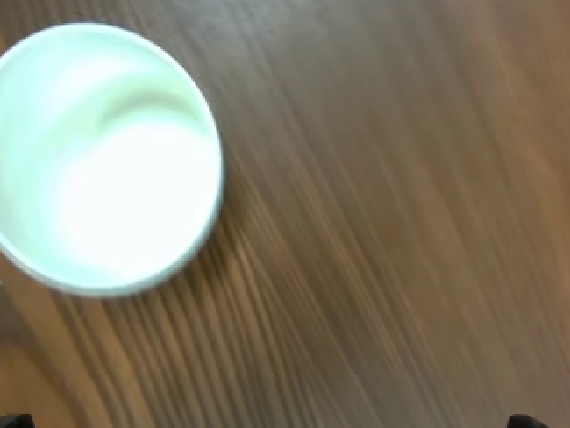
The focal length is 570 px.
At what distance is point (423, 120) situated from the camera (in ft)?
0.831

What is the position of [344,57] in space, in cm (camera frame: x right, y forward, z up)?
(2.6, 25.0, 6.7)

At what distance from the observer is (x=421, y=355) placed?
265 millimetres

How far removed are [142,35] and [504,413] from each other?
0.240m

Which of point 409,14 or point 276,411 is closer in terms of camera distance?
point 409,14

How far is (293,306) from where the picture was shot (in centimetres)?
26.2

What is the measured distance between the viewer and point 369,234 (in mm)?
259

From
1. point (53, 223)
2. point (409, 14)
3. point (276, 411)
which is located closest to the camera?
point (53, 223)

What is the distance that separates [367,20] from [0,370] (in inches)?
9.21

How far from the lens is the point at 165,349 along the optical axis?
0.265 m

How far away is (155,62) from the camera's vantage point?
0.191m

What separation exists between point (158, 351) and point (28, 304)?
6.4 centimetres

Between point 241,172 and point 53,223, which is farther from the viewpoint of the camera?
point 241,172

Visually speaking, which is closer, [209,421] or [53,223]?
[53,223]

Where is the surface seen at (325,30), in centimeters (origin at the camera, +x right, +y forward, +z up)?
(1.7, 24.9, 7.8)

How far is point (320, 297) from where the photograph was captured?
0.860ft

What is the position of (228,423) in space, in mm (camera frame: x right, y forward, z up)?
(-27, 269, -101)

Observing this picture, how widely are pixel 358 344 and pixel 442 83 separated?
12.3 cm

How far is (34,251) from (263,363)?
0.407 ft

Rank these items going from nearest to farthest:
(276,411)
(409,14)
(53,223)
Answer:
(53,223) < (409,14) < (276,411)

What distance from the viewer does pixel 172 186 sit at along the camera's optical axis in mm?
254

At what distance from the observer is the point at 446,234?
0.259 m

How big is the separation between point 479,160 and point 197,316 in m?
0.146
